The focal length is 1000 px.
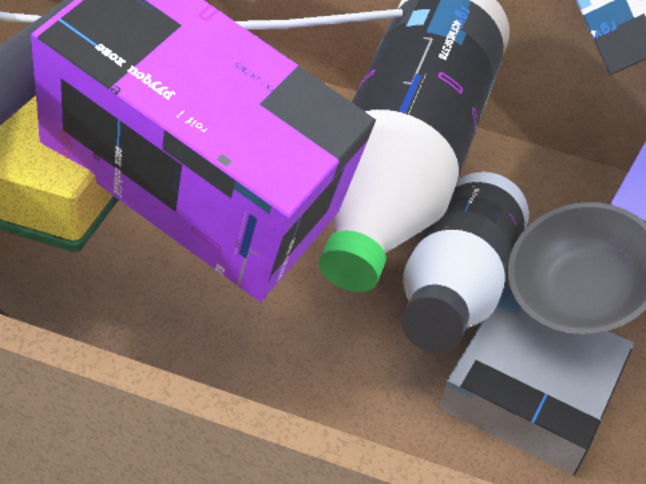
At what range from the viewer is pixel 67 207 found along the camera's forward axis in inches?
16.99

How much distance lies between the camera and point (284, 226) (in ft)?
1.24

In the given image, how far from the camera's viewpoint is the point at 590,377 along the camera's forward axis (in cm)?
50.1

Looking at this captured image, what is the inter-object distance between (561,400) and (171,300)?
8.26 inches

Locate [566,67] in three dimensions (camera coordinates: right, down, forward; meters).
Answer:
(0.151, -0.108, 0.621)

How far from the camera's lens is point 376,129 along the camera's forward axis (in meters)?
0.49

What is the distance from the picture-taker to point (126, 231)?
57.2 cm

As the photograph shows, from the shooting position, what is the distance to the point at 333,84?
2.261 feet

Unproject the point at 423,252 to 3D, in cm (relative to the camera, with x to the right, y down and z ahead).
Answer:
(5.0, 0.5, 49.6)

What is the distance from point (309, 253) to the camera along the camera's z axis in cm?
57.6

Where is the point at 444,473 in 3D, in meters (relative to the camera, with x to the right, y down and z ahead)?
(0.035, 0.067, 0.288)

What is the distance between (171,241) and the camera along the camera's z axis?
1.874ft

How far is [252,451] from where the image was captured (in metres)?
0.30
